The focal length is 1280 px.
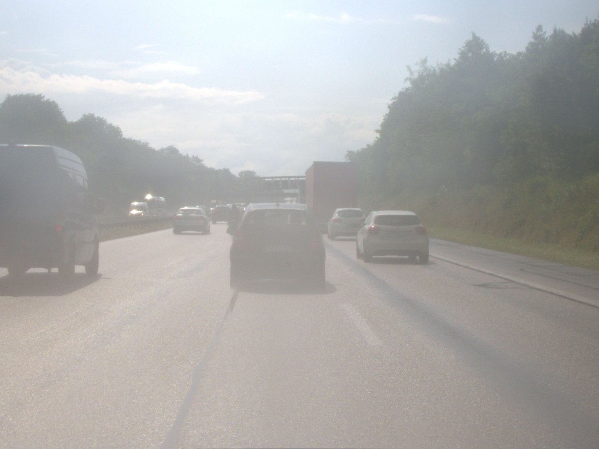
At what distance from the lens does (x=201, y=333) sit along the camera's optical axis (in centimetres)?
1495

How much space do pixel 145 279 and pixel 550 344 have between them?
1299 cm

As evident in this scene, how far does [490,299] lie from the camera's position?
20.5 metres

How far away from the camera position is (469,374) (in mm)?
11500

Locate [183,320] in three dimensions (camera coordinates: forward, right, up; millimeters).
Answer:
(16636, -1503, -1241)

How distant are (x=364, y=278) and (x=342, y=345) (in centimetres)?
1242

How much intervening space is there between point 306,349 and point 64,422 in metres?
5.06

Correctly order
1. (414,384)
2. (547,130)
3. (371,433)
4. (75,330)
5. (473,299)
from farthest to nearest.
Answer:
(547,130), (473,299), (75,330), (414,384), (371,433)

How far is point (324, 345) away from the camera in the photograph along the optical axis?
45.2 ft

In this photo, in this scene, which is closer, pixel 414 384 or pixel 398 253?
pixel 414 384

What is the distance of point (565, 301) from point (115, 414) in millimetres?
12440

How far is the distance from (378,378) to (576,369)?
2044 millimetres

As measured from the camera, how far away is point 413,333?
15188 millimetres

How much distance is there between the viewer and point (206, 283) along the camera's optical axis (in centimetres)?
2453

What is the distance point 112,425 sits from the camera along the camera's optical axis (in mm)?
8696

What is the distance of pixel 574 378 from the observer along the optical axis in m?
11.3

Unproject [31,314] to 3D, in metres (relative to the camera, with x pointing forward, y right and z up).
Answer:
(17.52, -3.67, -1.23)

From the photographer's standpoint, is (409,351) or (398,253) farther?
(398,253)

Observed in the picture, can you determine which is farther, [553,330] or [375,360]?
[553,330]

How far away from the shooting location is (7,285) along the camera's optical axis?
2355 cm

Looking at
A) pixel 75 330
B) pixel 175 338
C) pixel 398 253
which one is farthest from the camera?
pixel 398 253

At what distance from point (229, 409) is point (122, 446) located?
5.32ft

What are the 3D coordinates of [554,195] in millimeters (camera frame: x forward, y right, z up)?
(59316, 11761, 1342)
